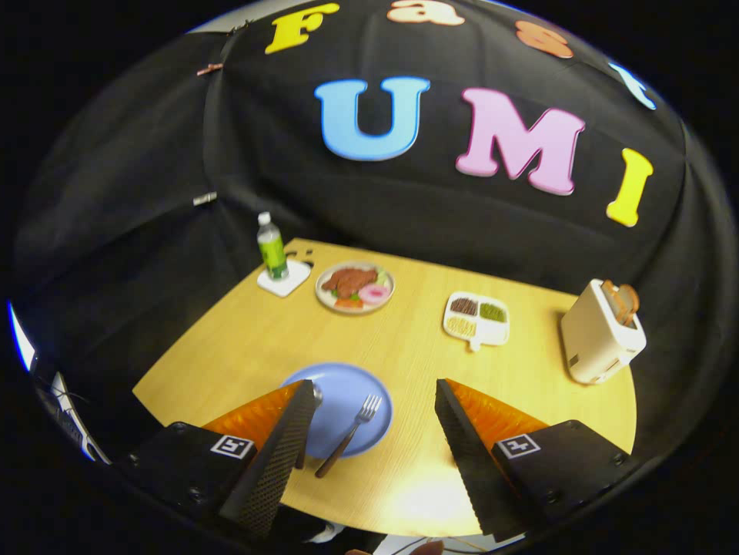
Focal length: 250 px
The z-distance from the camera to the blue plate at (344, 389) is 41 centimetres.
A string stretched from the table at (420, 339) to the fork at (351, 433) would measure 27 centimetres.
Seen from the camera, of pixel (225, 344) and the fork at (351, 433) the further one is pixel (225, 344).
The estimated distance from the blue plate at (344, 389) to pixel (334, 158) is 68 centimetres.
